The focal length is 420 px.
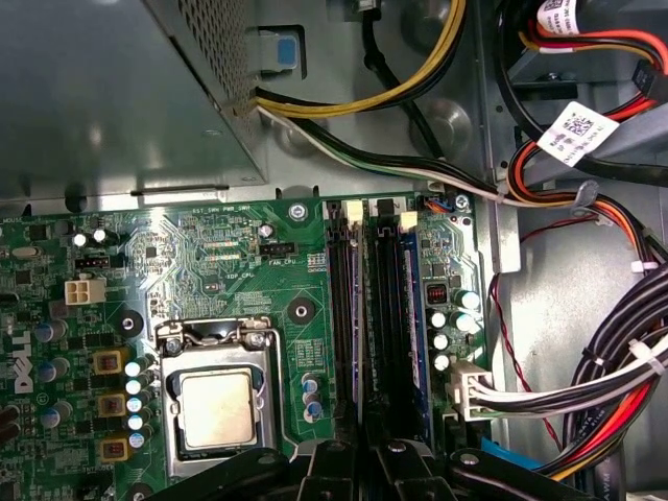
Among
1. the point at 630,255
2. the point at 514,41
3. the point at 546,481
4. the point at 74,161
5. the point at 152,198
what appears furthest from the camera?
the point at 630,255

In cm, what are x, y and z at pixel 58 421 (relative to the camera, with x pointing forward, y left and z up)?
(17.1, 11.5, -6.9)

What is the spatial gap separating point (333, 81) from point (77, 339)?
0.163m

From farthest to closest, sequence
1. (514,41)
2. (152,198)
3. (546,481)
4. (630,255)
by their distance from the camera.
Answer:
1. (630,255)
2. (152,198)
3. (514,41)
4. (546,481)

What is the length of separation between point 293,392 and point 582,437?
0.109m

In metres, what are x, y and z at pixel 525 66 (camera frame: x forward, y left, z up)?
(0.171, -0.081, 0.079)

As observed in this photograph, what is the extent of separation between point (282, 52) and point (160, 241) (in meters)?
0.105

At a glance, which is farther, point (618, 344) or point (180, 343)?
point (180, 343)

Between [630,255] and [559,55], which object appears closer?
[559,55]

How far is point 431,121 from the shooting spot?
0.644ft

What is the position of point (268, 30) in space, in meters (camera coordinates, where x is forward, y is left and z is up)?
(0.195, 0.030, 0.107)

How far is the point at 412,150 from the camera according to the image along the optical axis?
7.69 inches

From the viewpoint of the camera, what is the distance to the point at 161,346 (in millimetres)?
176

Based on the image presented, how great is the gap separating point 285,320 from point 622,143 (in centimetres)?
13.5

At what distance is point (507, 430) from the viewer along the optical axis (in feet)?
0.627

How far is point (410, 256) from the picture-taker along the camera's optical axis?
0.160 m

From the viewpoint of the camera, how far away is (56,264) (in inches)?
7.01

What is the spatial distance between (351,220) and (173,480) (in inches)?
5.31

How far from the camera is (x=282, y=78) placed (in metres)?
0.195

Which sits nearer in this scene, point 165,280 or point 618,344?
point 618,344

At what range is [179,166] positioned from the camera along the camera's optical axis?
0.488ft

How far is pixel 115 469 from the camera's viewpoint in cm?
17.7

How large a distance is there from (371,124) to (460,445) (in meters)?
0.147
